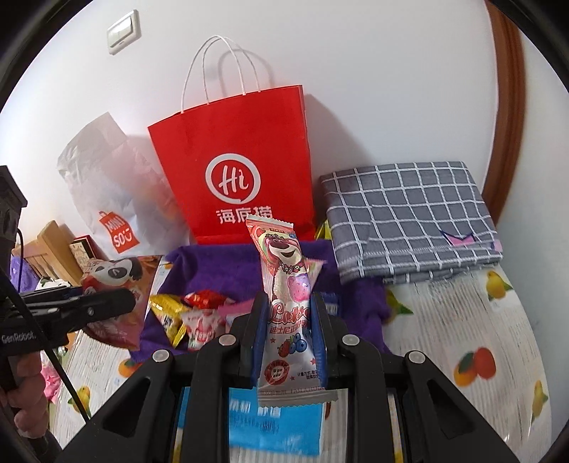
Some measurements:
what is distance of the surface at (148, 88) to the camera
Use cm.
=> approx. 28.5 cm
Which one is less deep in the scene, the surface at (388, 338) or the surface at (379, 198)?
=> the surface at (388, 338)
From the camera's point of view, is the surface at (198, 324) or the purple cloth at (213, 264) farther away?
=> the purple cloth at (213, 264)
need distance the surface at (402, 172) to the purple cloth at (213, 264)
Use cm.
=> approx. 40.7 cm
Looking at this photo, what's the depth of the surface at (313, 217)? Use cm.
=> approx. 35.5 cm
